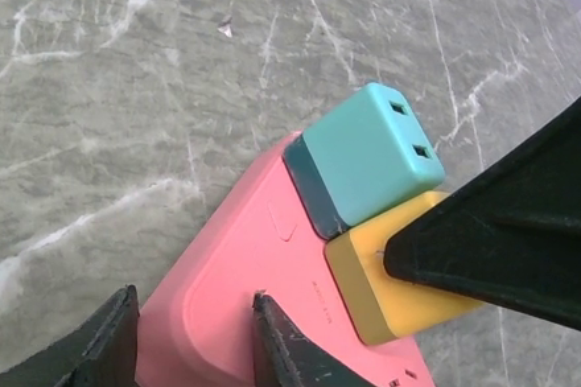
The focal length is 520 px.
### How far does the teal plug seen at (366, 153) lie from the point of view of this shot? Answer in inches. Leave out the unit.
7.0

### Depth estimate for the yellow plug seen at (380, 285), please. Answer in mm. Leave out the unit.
177

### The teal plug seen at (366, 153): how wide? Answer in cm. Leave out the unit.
4.8

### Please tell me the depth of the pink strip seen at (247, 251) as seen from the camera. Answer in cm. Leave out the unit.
16.4

